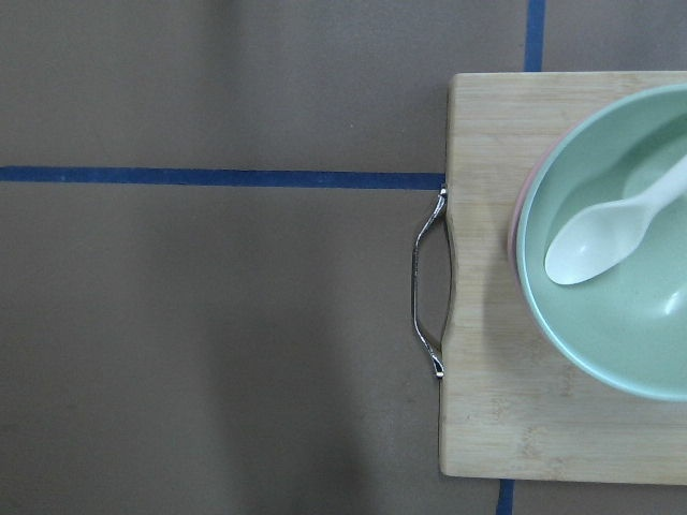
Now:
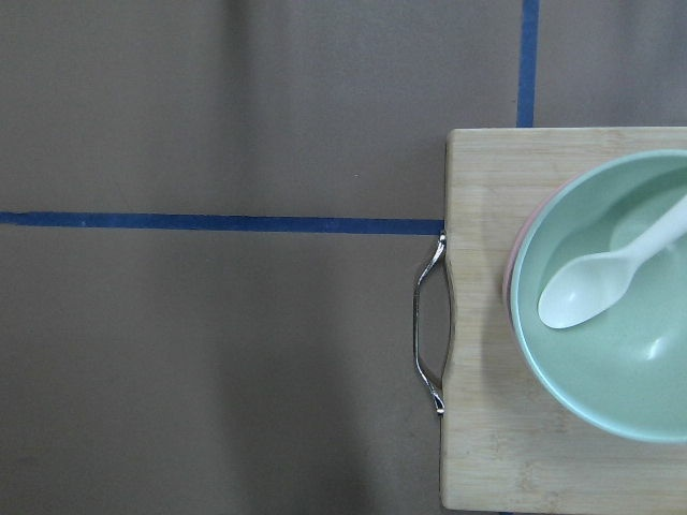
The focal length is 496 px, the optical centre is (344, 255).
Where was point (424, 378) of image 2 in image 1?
[423, 340]
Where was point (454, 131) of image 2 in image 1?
[457, 76]
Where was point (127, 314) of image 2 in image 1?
[110, 275]
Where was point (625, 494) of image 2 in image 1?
[632, 460]
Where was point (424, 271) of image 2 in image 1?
[424, 228]
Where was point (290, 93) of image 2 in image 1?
[281, 37]
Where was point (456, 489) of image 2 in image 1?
[456, 456]
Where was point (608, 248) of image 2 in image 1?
[620, 196]
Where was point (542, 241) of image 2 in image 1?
[551, 190]
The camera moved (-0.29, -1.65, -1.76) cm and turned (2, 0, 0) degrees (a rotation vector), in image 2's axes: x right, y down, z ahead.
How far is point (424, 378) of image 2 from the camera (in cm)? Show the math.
Match in image 1: (423, 340)
Lens distortion: small
Without the rotation = (423, 340) rotated by (-2, 0, 0) degrees = (424, 358)
Disparity in y = 358 - 378 = -20 px
Pixels from centre = 358 - 255 = 103 px
Depth = (focal length · move down - pixels from centre · move ahead) / disparity = (496 · (-1.65) - 103 · (-1.76)) / (-20) = (-818.4 - (-181.28)) / (-20) = -637.12 / (-20) = 31.9 cm
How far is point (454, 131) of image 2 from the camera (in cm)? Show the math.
Match in image 1: (457, 76)
Lens distortion: small
Without the rotation = (457, 76) rotated by (-2, 0, 0) degrees = (456, 95)
Disparity in y = 95 - 131 = -36 px
Pixels from centre = 95 - 255 = -160 px
Depth = (focal length · move down - pixels from centre · move ahead) / disparity = (496 · (-1.65) - (-160) · (-1.76)) / (-36) = (-818.4 - 281.6) / (-36) = -1100 / (-36) = 30.6 cm
